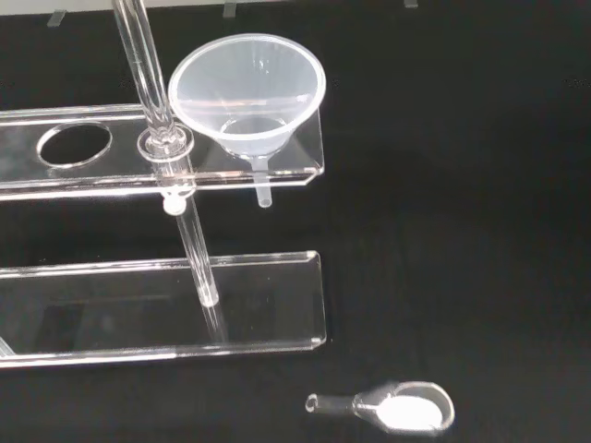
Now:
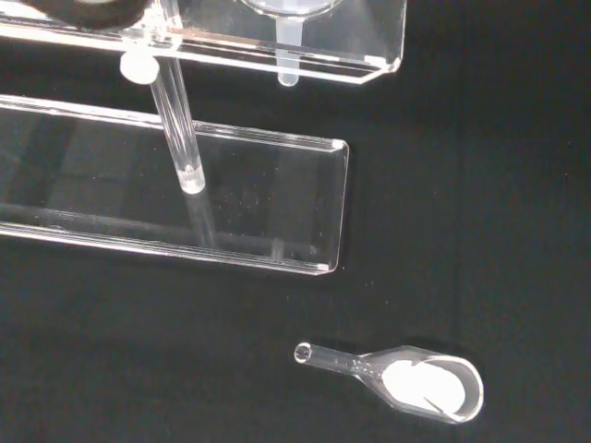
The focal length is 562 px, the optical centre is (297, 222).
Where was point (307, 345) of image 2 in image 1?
[314, 397]
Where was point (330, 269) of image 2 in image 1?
[321, 340]
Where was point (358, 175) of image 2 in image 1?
[330, 273]
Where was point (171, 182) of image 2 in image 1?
[192, 303]
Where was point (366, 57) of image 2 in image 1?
[305, 169]
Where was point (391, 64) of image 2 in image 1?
[319, 169]
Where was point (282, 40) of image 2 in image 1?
[256, 169]
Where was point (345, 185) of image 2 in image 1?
[322, 282]
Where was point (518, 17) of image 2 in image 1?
[424, 151]
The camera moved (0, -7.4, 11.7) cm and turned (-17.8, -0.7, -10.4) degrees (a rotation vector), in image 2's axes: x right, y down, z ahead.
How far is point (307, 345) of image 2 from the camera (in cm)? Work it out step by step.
Match in image 1: (314, 397)
Lens distortion: small
With the camera's turn undone = (314, 397) rotated by (17.8, 0.7, 10.4) degrees = (305, 219)
Parallax in y = 219 - 345 = -126 px
Pixels from centre = 219 - 222 = -3 px
Depth = (focal length * move down - pixels from centre * move ahead) / parallax = (562 * (-7.4) - (-3) * 11.7) / (-126) = (-4158.8 - (-35.1)) / (-126) = -4123.7 / (-126) = 32.7 cm
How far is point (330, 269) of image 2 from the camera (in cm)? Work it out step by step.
Match in image 1: (321, 340)
Lens distortion: small
With the camera's turn undone = (321, 340) rotated by (17.8, 0.7, 10.4) degrees = (322, 167)
Parallax in y = 167 - 269 = -102 px
Pixels from centre = 167 - 222 = -55 px
Depth = (focal length * move down - pixels from centre * move ahead) / parallax = (562 * (-7.4) - (-55) * 11.7) / (-102) = (-4158.8 - (-643.5)) / (-102) = -3515.3 / (-102) = 34.5 cm
